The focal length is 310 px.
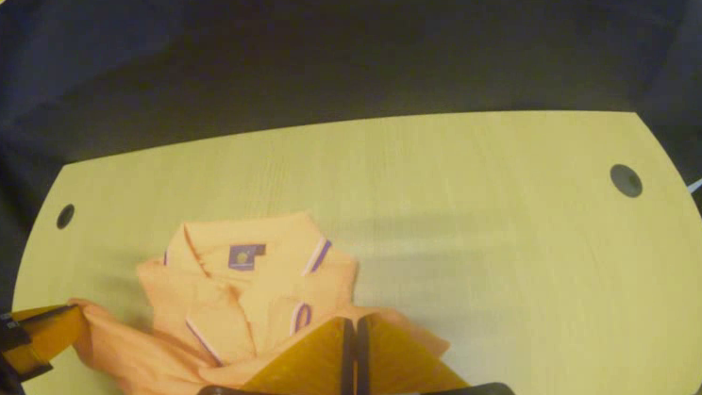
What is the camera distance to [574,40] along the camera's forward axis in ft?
0.82

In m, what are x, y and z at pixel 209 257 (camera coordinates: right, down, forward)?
(-0.152, 0.075, 0.296)

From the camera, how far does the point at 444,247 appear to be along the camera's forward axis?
0.28 m

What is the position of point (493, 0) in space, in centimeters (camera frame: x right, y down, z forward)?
(14.8, -22.9, 22.3)

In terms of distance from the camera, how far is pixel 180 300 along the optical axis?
0.849 feet

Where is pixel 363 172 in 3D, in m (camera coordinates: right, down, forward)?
(0.015, -0.034, 0.360)

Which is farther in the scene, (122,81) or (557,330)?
(122,81)

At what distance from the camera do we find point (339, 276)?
265 mm

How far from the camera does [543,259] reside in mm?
255

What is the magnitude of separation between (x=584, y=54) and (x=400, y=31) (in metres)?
0.26

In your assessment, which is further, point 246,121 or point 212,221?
point 246,121

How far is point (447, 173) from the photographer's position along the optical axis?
0.34 metres

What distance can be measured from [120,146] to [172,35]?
312 mm

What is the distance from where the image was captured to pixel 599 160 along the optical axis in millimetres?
314

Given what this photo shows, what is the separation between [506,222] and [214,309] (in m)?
0.31

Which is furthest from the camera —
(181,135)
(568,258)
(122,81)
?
(181,135)

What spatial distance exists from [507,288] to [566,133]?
0.29 meters

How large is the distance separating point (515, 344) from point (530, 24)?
0.38 m

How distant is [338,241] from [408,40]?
0.26 m

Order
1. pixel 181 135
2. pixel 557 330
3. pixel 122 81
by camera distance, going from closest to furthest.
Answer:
pixel 557 330
pixel 122 81
pixel 181 135

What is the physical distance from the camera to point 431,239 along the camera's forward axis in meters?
0.29

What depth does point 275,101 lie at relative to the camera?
0.38m

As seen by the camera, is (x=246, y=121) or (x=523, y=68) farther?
(x=246, y=121)
